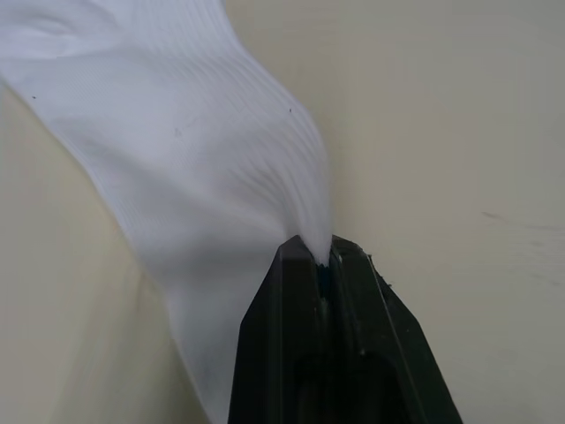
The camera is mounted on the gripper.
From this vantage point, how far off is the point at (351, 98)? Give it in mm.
124 millimetres
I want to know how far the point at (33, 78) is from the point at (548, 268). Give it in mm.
201 millimetres
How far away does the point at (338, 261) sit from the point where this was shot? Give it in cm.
7.3 centimetres
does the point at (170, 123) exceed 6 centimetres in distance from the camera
Yes
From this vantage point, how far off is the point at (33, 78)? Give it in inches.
5.7 inches
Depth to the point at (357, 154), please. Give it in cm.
10.8 centimetres
